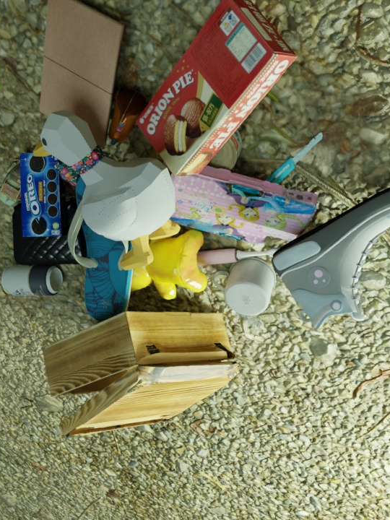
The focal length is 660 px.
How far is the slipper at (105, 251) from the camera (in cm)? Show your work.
Edge pixels: (82, 178), (94, 319)
Actual size across the line of sight ≈ 24.2 cm
Size in pixels = √((94 − 82)² + (319 − 178)²) = 142 px
Distance from the camera = focal length × actual size ÷ size in pixels = 660 × 24.2 ÷ 142 = 112.5 cm
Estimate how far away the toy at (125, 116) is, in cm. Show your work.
Edge pixels: (140, 93), (111, 143)
Actual size across the line of sight ≈ 9.0 cm
Size in pixels = √((140 − 111)² + (143 − 93)²) = 58 px
Distance from the camera = focal length × actual size ÷ size in pixels = 660 × 9.0 ÷ 58 = 102.4 cm
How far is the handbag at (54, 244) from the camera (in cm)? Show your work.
Edge pixels: (12, 234), (83, 235)
Actual size across the line of sight ≈ 13.3 cm
Size in pixels = √((83 − 12)² + (235 − 234)²) = 71 px
Distance from the camera = focal length × actual size ÷ size in pixels = 660 × 13.3 ÷ 71 = 123.6 cm
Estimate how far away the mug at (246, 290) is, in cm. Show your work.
Edge pixels: (251, 257), (251, 316)
Actual size across the line of sight ≈ 10.5 cm
Size in pixels = 316 − 257 = 59 px
Distance from the camera = focal length × actual size ÷ size in pixels = 660 × 10.5 ÷ 59 = 117.5 cm
